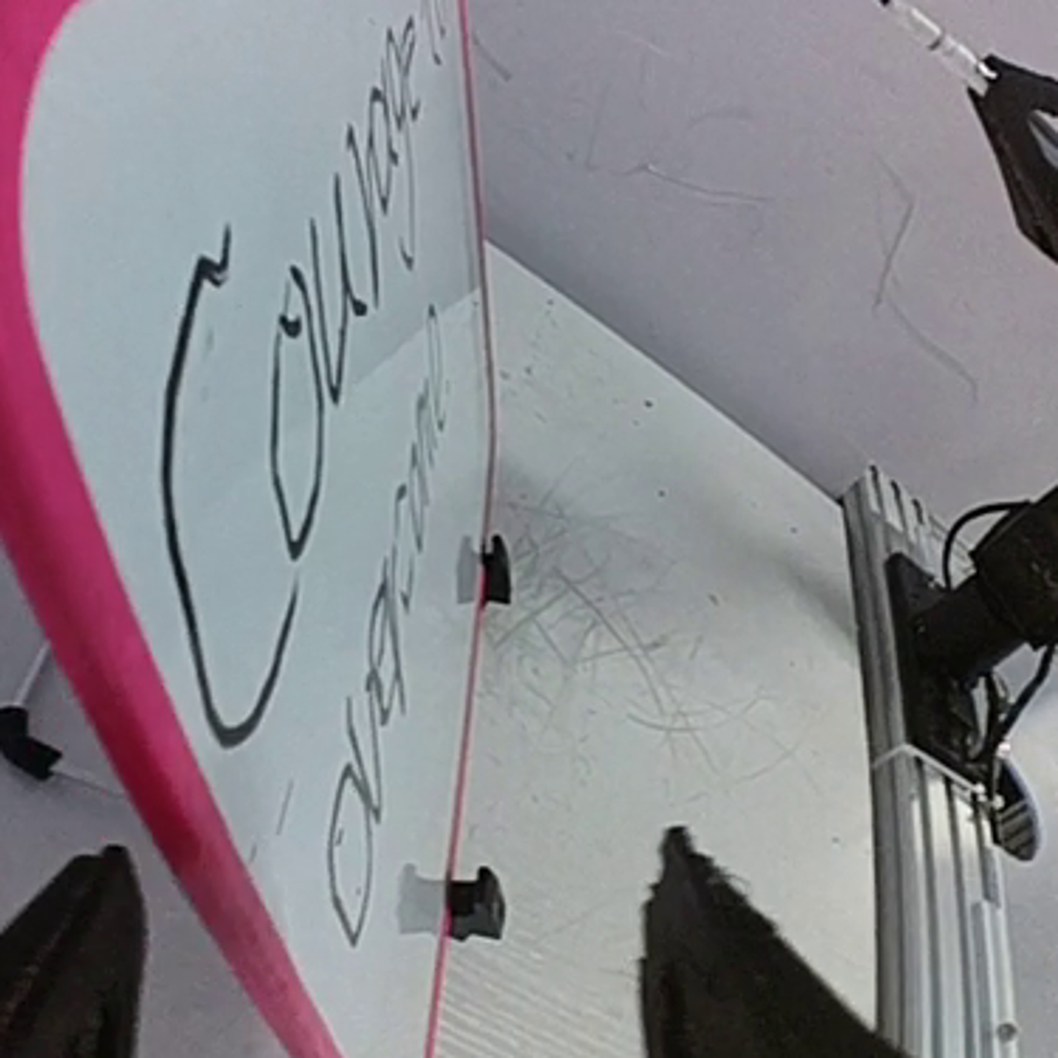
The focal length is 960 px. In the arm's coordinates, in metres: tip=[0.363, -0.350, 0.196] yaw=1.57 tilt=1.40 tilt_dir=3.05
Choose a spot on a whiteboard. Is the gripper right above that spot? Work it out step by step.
Whiteboard: at (201, 280)
Going straight down, the gripper lands at: (293, 975)
Gap right in the image ≈ -0.042 m
Gap up in the image ≈ 0.038 m
Image right, in the arm's axes = (cos(yaw), sin(yaw)) = (cos(1.57), sin(1.57)) = (0.001, 1.000)
Image up, in the arm's axes = (-sin(yaw), cos(yaw)) = (-1.000, 0.001)
Move = gap right × image right + gap up × image up = -0.042 × (0.001, 1.000) + 0.038 × (-1.000, 0.001) = (-0.038, -0.042) m
Target = tip + move = (0.363, -0.350) + (-0.038, -0.042) = (0.325, -0.392) m
Distance to move = √((-0.038)² + (-0.042)²) = 0.057 m
Lined up (within 0.02 m)? 0.057 ≥ 0.02, so no
